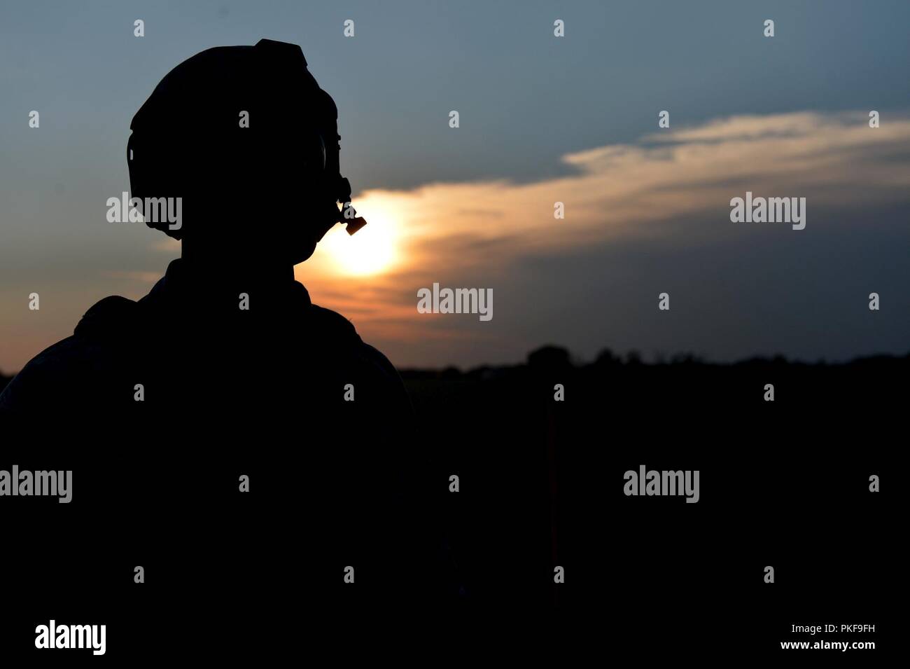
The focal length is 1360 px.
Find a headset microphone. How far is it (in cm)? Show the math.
Pixel: (348, 209)
Edge pixels: (341, 176), (354, 232)
Span in pixels = sqrt((354 - 341)^2 + (232 - 176)^2) = 57 px
Actual span: about 7.5 cm
Distance from the camera = focal length * actual span / span in pixels = 1360 * 7.5 / 57 = 178.9 cm
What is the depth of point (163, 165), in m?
1.598
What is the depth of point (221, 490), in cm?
153.1
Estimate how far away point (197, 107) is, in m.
1.572
